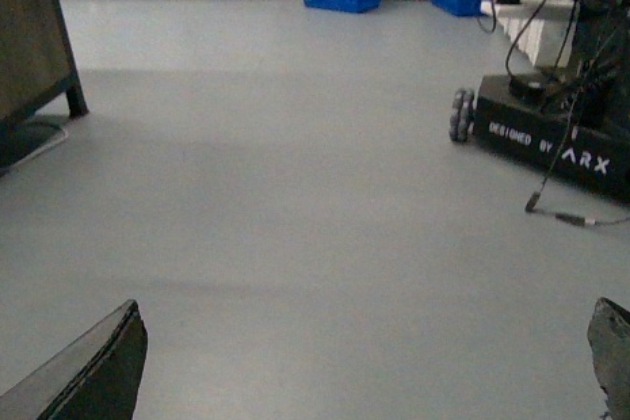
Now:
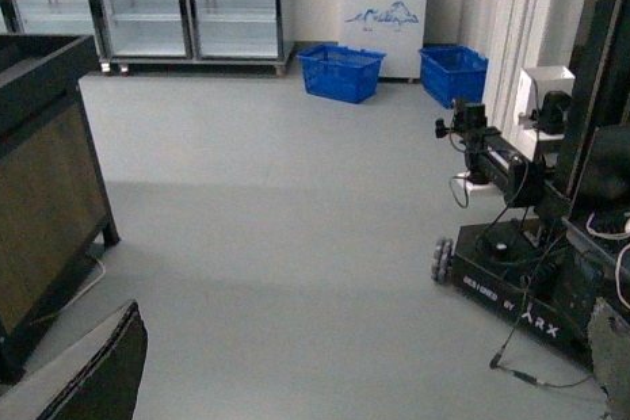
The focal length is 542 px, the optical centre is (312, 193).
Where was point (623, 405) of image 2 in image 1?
on the gripper
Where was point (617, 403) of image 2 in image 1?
on the gripper
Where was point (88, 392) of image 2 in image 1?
on the gripper
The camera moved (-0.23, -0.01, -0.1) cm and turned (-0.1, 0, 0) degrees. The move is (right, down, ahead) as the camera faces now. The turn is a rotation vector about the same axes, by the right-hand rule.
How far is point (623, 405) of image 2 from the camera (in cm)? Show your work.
In image 1: it moves with the camera, so can't triangulate
Depth by eye ~ 8.9 cm
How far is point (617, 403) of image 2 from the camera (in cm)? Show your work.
In image 1: it moves with the camera, so can't triangulate
Depth by eye ~ 9.1 cm
